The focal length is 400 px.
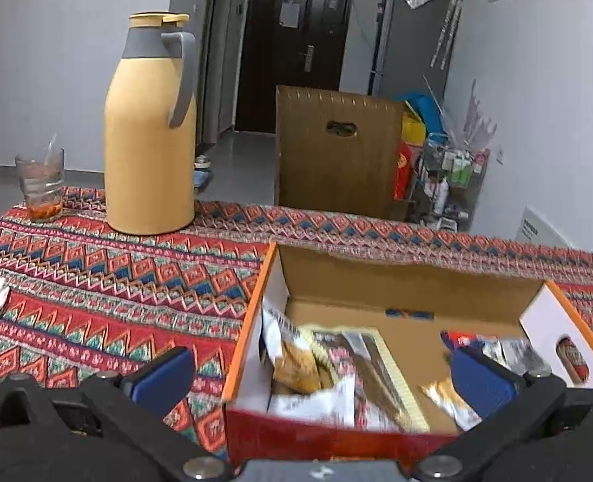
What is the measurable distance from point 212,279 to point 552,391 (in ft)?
1.396

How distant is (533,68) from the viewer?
1.459m

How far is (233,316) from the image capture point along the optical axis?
0.415 meters

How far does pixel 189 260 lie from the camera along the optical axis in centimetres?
50.9

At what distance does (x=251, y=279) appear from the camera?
1.568 feet

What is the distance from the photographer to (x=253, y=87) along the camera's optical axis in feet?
15.088

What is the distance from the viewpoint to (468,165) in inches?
72.45

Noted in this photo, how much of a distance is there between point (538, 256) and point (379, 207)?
65.5cm

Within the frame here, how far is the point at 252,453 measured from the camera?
0.242 metres

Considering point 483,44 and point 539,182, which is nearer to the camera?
point 539,182

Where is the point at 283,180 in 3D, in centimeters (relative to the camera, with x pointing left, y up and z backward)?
(3.9, 17.3, -116.0)

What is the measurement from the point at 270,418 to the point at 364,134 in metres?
1.061

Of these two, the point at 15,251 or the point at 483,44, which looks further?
the point at 483,44

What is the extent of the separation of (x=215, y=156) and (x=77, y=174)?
4.447 ft

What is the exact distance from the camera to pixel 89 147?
8.867 feet

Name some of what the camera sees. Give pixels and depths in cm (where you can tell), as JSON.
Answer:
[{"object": "patterned tablecloth", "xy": [114, 279], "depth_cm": 44.7}, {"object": "cardboard box", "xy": [536, 292], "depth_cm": 41.9}, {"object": "dark striped packet", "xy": [374, 371], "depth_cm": 34.5}, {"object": "biscuit packet", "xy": [295, 355]}, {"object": "glass", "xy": [41, 182]}, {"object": "yellow thermos", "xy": [149, 133], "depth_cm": 49.6}]

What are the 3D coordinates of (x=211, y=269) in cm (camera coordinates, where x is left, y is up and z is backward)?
(10.5, -3.5, -48.9)
